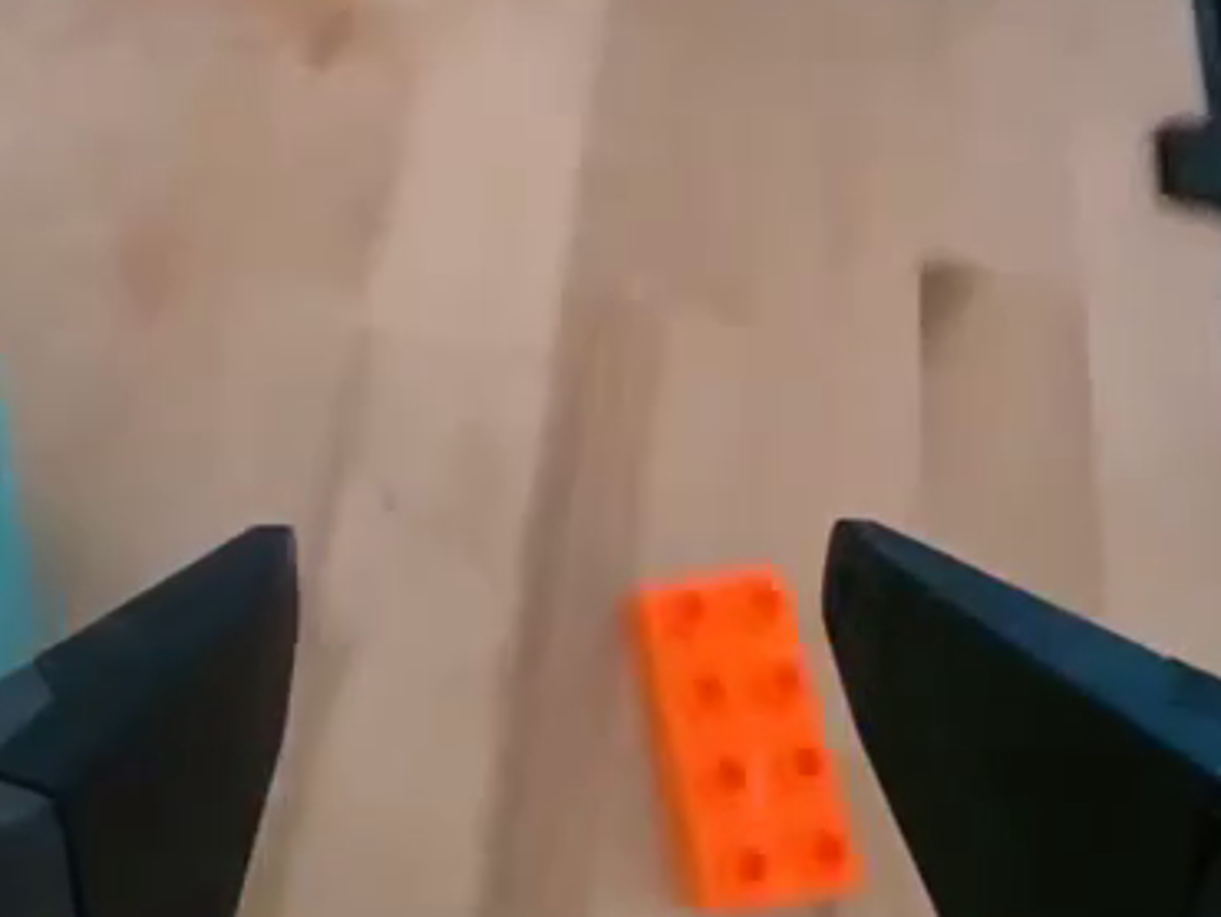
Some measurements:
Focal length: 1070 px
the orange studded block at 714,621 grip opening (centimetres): 3
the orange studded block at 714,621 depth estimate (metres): 0.23
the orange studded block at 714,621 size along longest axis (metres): 0.07
